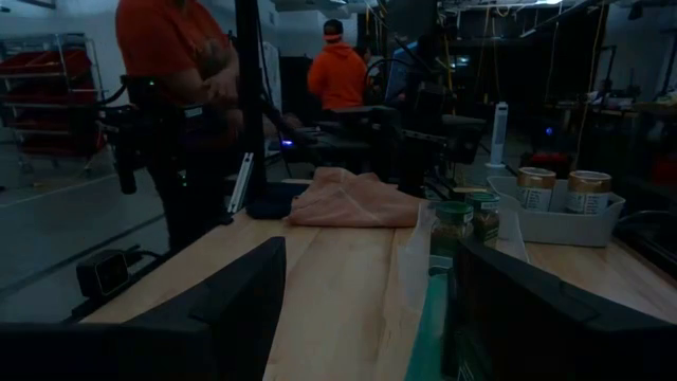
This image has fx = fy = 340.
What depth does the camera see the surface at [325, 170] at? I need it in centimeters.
About 75 cm.
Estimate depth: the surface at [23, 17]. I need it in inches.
It's 160 in away.
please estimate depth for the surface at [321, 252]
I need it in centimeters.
Around 55 cm.
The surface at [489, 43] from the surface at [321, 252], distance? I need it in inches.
It comes to 217 in.
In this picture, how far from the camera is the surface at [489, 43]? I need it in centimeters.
It's 506 cm away.
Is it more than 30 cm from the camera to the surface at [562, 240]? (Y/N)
Y
